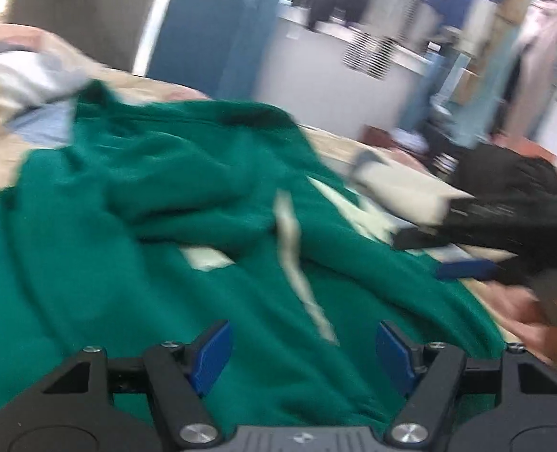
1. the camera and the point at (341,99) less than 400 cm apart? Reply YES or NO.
YES.
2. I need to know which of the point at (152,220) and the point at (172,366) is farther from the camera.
point at (152,220)
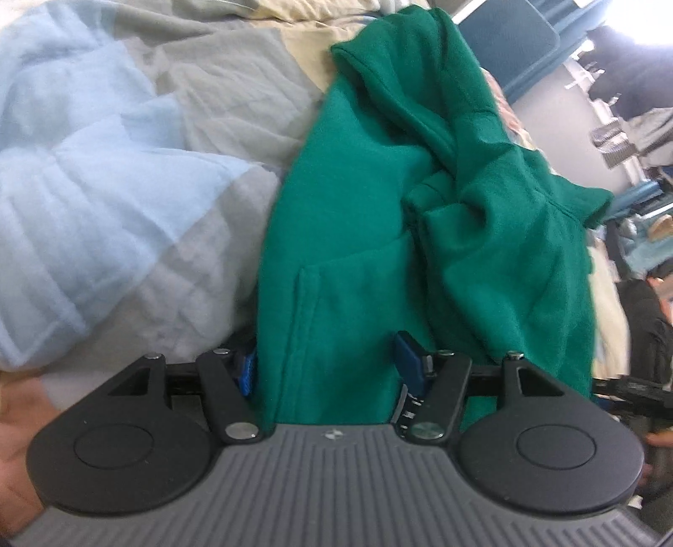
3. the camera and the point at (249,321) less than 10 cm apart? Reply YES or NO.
NO.
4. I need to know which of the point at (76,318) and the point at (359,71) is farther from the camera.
point at (359,71)
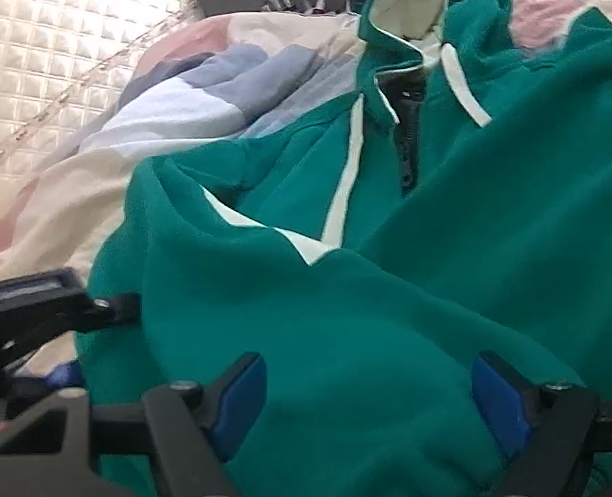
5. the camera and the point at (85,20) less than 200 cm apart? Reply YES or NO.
YES.
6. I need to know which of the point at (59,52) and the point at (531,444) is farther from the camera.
point at (59,52)
